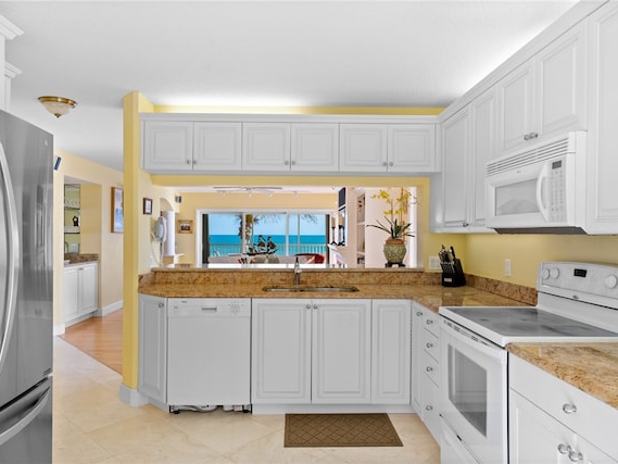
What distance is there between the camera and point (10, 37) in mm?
2039

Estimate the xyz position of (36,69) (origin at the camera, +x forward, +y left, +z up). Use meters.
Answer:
(2.74, 1.84, 1.10)

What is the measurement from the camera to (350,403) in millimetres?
3013

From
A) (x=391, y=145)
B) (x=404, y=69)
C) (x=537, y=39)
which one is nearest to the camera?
(x=537, y=39)

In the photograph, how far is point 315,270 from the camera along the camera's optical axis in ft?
11.8

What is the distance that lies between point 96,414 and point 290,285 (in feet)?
5.75

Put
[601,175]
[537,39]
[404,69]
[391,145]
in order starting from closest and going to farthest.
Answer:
[601,175], [537,39], [404,69], [391,145]

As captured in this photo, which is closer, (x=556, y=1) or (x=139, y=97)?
(x=556, y=1)

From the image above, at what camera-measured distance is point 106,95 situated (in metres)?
3.22

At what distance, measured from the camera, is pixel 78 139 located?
182 inches

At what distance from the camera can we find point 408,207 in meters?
4.19

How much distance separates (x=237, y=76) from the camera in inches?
114

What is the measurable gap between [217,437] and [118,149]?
3851mm

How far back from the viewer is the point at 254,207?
9.74 meters

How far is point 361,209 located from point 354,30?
3965mm

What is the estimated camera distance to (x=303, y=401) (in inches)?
118

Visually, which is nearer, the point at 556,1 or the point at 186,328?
the point at 556,1

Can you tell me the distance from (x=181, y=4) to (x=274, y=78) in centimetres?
100

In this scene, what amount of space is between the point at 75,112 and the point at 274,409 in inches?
121

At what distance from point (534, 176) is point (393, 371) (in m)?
1.75

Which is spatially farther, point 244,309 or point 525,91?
point 244,309

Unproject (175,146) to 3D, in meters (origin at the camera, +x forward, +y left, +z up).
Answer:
(3.23, 1.05, 0.68)

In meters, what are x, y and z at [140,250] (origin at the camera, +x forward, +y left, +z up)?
(3.27, 1.35, -0.15)
